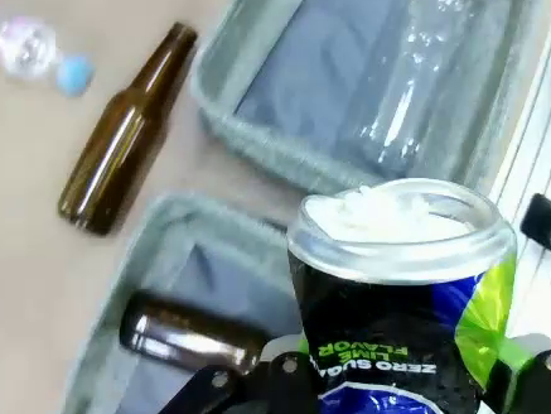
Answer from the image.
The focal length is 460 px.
i need the depth for the spot at pixel (x=170, y=104)
15.7 inches
Which one is deeper in the image, the spot at pixel (x=284, y=63) or the spot at pixel (x=344, y=385)?
the spot at pixel (x=284, y=63)
What's the distance from my viewpoint to the spot at pixel (x=347, y=381)?
3.7 inches
What depth would a depth sensor at the camera report for the spot at pixel (x=237, y=347)?
13.3 inches
Depth of the spot at pixel (x=260, y=29) from the viewer?
15.3 inches
How far away from the viewer does the spot at pixel (x=145, y=403) sit?
14.9 inches
